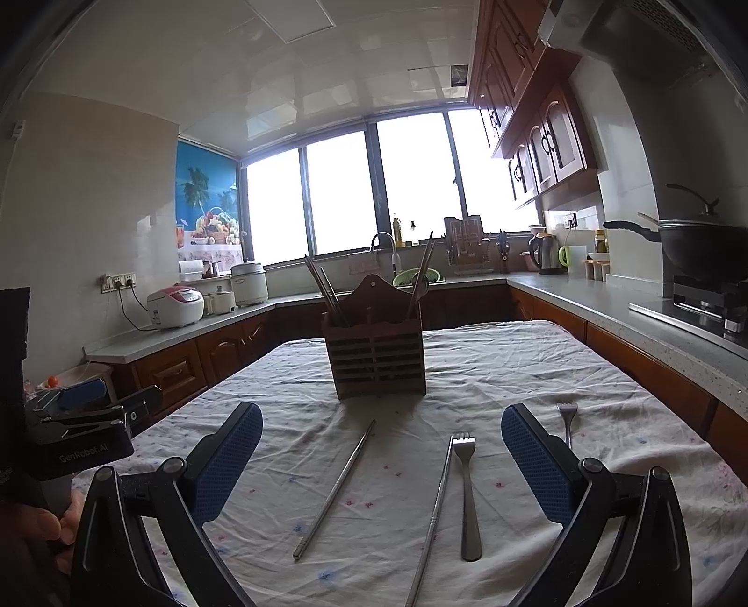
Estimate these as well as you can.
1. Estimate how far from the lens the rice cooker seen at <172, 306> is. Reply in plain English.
The depth is 117.6 cm.
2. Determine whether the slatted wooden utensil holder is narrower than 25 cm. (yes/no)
Yes
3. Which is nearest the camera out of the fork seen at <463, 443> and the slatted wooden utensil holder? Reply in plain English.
Should be the fork.
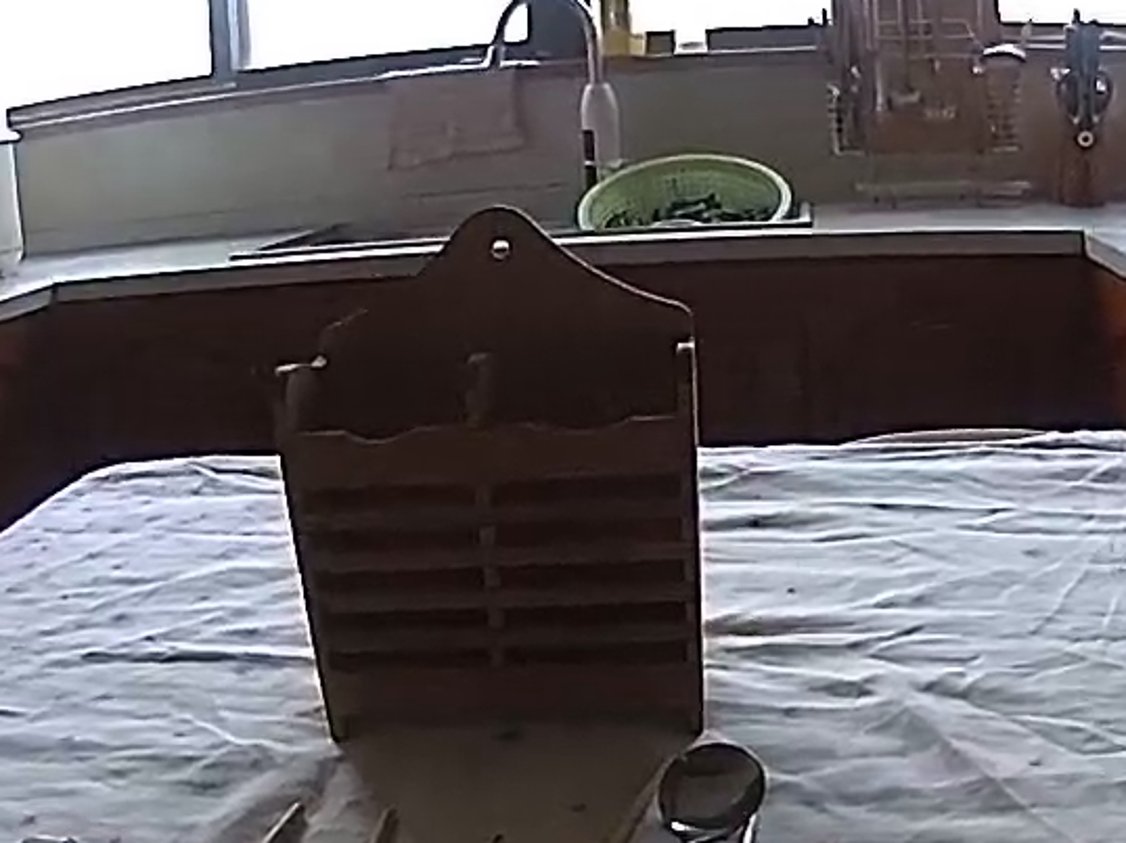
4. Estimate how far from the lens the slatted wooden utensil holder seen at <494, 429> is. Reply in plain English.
The depth is 43.6 cm.
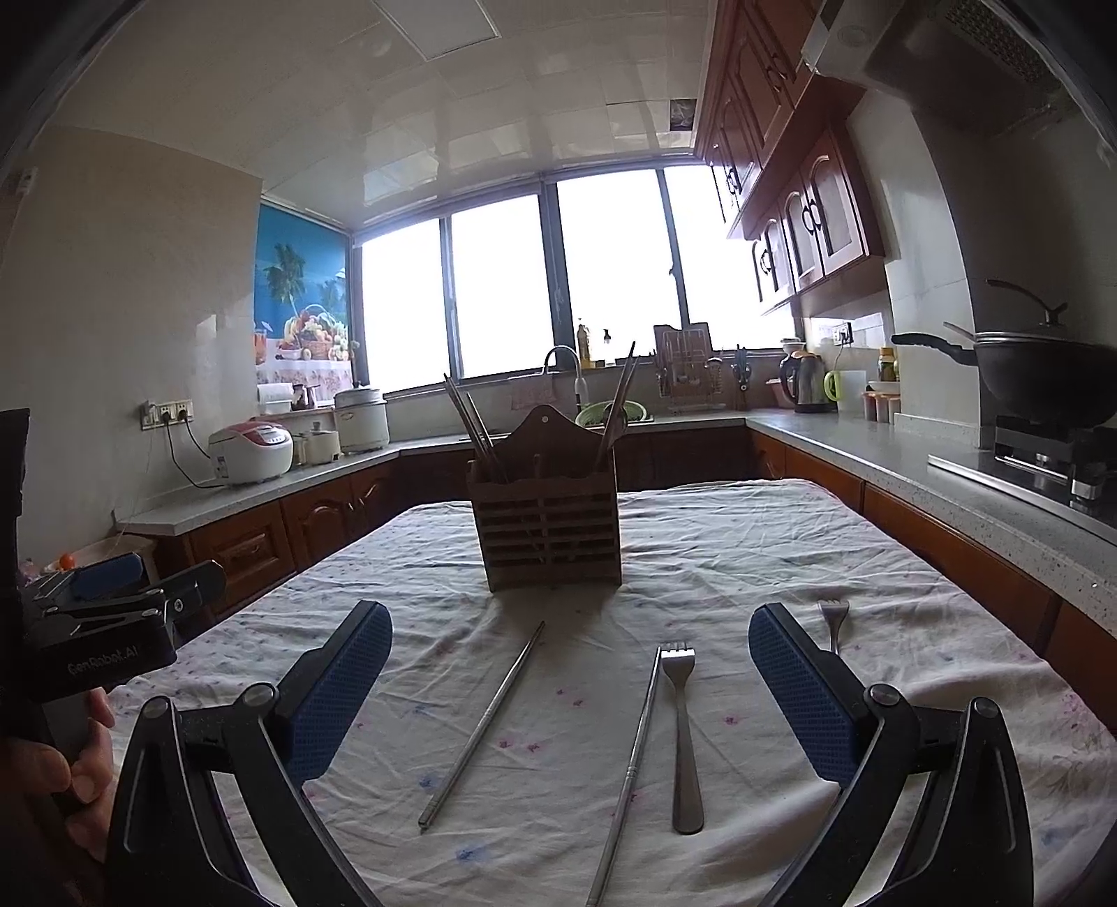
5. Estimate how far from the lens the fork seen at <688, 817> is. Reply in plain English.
The depth is 15.0 cm.
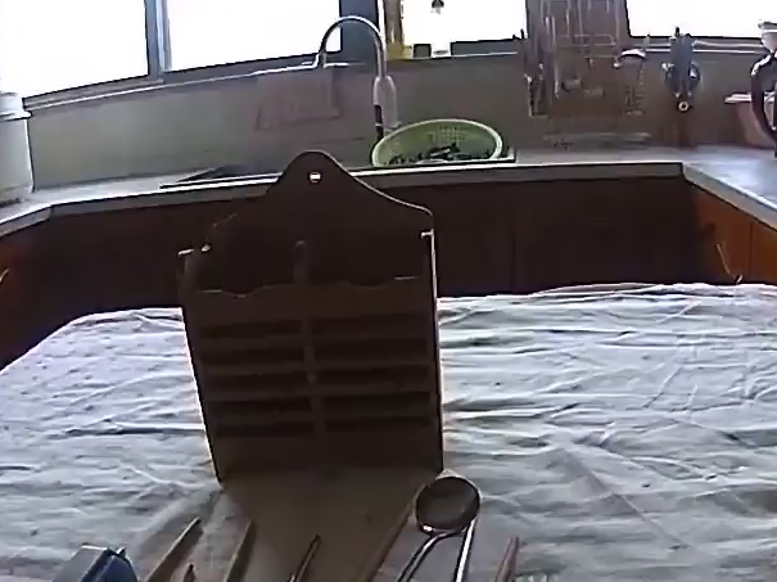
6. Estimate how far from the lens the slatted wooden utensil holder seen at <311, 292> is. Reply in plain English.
The depth is 43.4 cm.
